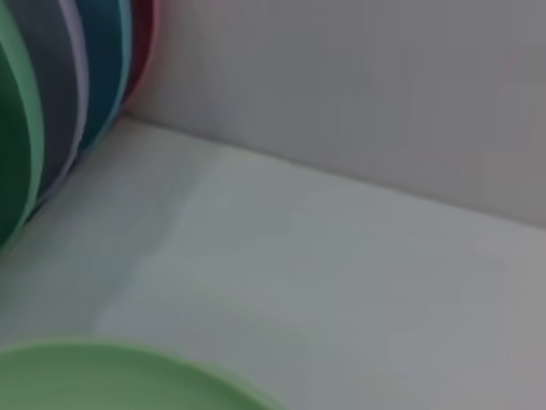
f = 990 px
measured distance the wall at x=446, y=2 to the point at x=45, y=76	6.4 inches.
farther from camera (the point at x=97, y=176 vs the wall at x=446, y=2)	The point at x=97, y=176.
camera depth of the point at x=312, y=68	17.9 inches.
depth diff the point at x=197, y=164 - the point at x=510, y=135	2.7 inches.
